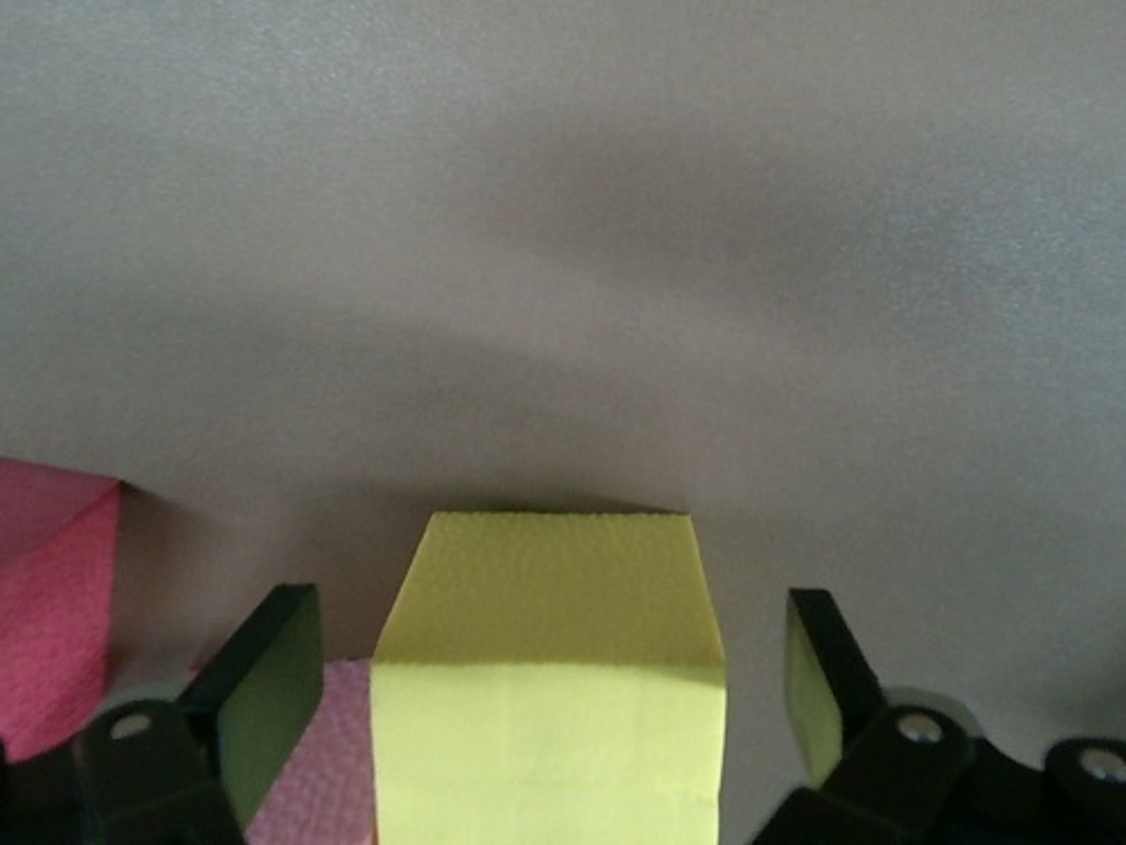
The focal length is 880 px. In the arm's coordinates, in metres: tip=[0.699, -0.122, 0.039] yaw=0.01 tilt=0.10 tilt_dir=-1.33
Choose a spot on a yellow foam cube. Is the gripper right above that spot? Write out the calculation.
Yellow foam cube: at (546, 681)
Where the gripper would land: (551, 644)
Error right in the image ≈ 0.000 m
Error up in the image ≈ 0.004 m
Image right, in the arm's axes = (cos(yaw), sin(yaw)) = (cos(0.01), sin(0.01)) = (1.000, 0.010)
Image up, in the arm's axes = (-sin(yaw), cos(yaw)) = (-0.010, 1.000)
Move = error right * image right + error up * image up = 0.000 * (1.000, 0.010) + 0.004 * (-0.010, 1.000) = (0.000, 0.004) m
Goal = tip + move = (0.699, -0.122) + (0.000, 0.004) = (0.699, -0.118) m
Distance to move = sqrt(0.000^2 + 0.004^2) = 0.004 m
Lined up (within 0.02 m)? 0.004 < 0.02, so yes
